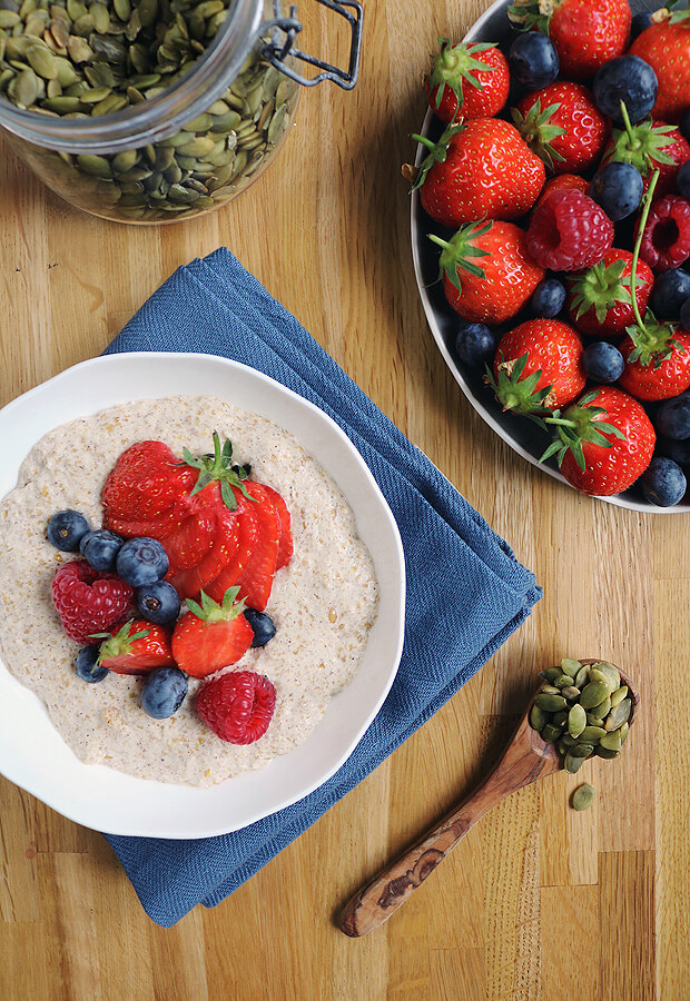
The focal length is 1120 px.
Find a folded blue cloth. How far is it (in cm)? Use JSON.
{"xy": [435, 566], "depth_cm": 39.7}
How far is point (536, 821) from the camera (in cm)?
42.8
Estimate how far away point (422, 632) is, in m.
0.398
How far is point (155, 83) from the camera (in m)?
0.330
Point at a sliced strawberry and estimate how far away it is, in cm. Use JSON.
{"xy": [212, 635], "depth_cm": 36.0}
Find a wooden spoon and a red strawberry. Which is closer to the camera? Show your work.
Wooden spoon: pixel (459, 822), depth ~ 41.3 cm
Red strawberry: pixel (479, 174), depth ~ 36.6 cm
Comparison: 36.6 < 41.3
Answer: red strawberry
